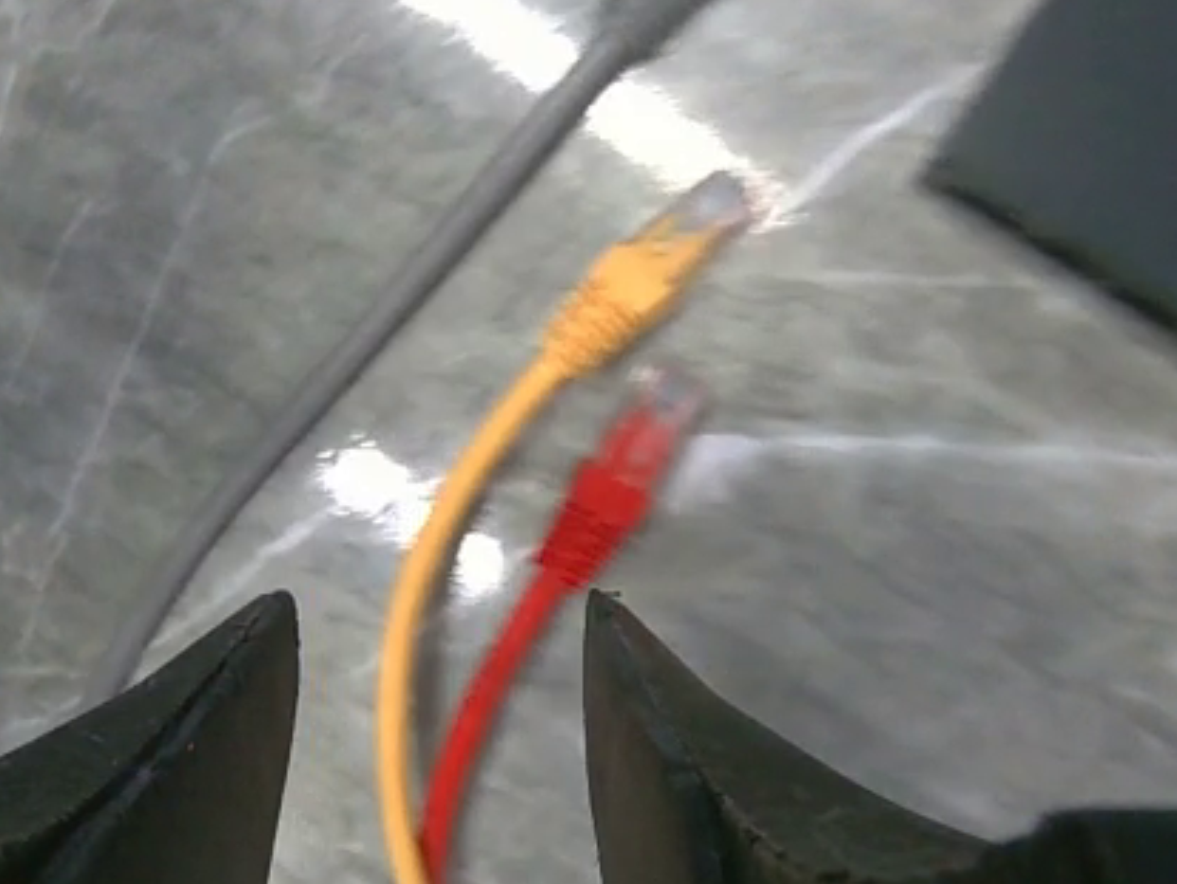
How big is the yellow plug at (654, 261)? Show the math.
True span: about 4.5 cm
Opposite edges: (552, 363), (735, 181)
Span in the image = sqrt((735 - 552)^2 + (363 - 181)^2) = 258 px
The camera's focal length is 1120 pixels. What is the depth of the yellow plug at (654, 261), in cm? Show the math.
Distance = focal length * true span / span in the image = 1120 * 4.5 / 258 = 19.5 cm
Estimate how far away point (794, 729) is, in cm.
20.8
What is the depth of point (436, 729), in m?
0.224
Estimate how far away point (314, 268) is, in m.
0.217
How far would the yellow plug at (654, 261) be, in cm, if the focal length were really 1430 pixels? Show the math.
Distance = focal length * true span / span in the image = 1430 * 4.5 / 258 = 24.9 cm
